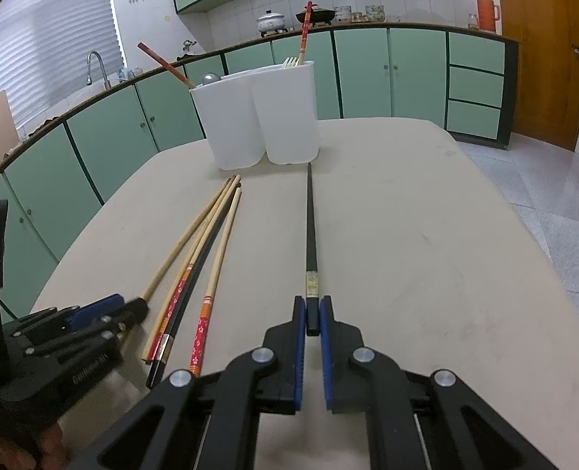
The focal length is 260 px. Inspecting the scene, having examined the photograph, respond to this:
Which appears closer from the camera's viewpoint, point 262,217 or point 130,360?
point 130,360

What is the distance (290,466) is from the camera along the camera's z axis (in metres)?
0.090

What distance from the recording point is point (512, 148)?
1273 mm

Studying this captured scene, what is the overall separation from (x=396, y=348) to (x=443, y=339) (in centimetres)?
3.0

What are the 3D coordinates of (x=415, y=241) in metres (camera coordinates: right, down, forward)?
(0.096, 0.005, 0.186)

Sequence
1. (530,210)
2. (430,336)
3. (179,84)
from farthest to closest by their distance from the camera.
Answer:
(179,84) → (530,210) → (430,336)

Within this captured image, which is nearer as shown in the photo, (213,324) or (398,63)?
(213,324)

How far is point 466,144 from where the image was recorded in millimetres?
1365

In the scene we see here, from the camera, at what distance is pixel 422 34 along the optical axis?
1.062 m

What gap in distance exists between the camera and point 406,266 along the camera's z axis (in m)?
0.170

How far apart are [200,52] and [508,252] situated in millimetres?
2833

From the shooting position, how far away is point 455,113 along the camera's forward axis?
1293mm

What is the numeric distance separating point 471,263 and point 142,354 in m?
0.248

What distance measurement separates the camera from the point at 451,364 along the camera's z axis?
0.111 metres

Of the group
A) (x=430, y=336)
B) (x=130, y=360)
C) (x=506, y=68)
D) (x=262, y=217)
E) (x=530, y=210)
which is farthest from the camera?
(x=506, y=68)

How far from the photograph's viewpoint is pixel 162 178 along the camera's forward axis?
1.266 ft

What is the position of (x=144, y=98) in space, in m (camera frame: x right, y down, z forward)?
(-0.902, -0.824, 1.266)

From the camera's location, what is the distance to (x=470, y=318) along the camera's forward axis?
0.127 metres

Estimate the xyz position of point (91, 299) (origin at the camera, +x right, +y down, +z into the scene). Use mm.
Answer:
(-205, 63, 207)

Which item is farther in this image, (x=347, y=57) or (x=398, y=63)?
(x=347, y=57)

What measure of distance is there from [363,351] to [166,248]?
8.75 inches

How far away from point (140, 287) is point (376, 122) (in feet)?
1.351

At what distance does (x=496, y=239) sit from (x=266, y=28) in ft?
7.266
